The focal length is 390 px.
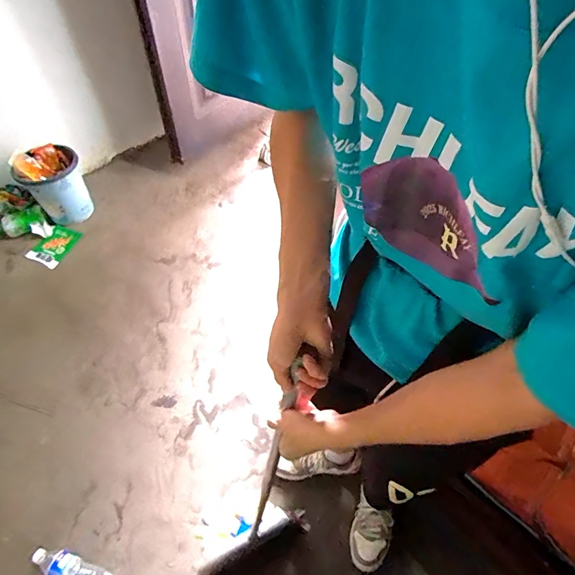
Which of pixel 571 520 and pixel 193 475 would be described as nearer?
pixel 571 520

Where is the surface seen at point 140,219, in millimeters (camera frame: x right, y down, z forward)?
(-619, -288, 1657)

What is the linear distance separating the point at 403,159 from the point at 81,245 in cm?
159.2

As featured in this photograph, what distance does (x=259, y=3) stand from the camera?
0.997 feet

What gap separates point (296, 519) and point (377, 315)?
881 millimetres

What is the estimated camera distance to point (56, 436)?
3.847 ft

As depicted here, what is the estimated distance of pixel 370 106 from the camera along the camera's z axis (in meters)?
0.26

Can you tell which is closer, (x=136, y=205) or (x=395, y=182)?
(x=395, y=182)

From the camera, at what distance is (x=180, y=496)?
1.11 meters

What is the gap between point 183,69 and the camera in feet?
4.79

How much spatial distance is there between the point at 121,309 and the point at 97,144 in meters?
0.81

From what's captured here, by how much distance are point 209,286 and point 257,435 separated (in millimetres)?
595

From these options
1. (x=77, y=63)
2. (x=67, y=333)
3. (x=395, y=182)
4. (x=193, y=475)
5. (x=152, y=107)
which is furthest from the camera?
(x=152, y=107)

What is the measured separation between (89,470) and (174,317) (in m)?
0.55

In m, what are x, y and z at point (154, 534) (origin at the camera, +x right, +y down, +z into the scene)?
(-0.358, 0.667, 1.054)

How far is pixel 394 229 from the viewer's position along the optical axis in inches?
12.75

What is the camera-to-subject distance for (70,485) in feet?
3.60

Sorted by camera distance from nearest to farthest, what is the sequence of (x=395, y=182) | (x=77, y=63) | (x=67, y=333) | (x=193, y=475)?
1. (x=395, y=182)
2. (x=193, y=475)
3. (x=67, y=333)
4. (x=77, y=63)

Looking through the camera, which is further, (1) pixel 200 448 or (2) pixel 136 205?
(2) pixel 136 205

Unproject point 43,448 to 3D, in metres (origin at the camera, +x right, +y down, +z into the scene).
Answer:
(-0.715, 0.473, 1.147)

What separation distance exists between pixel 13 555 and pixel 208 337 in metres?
0.76

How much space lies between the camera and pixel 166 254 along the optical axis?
1564 mm

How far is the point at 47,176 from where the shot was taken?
4.904ft
